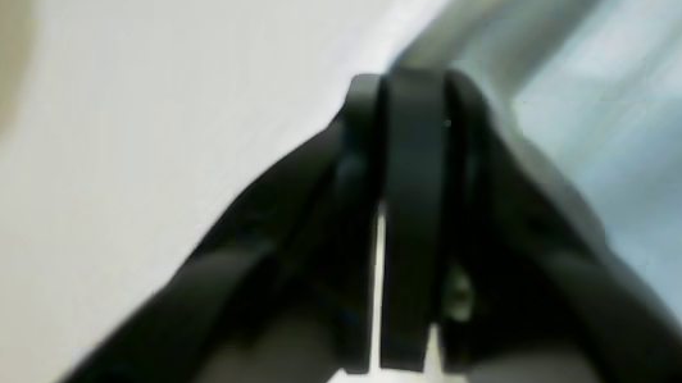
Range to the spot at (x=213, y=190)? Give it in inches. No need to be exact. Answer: 8
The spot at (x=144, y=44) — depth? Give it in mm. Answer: 241
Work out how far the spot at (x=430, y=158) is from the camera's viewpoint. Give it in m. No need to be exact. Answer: 0.10
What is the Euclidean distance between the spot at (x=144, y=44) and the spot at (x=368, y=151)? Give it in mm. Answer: 162
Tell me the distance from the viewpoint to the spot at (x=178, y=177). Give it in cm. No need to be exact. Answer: 23
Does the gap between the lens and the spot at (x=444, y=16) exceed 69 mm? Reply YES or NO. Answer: YES
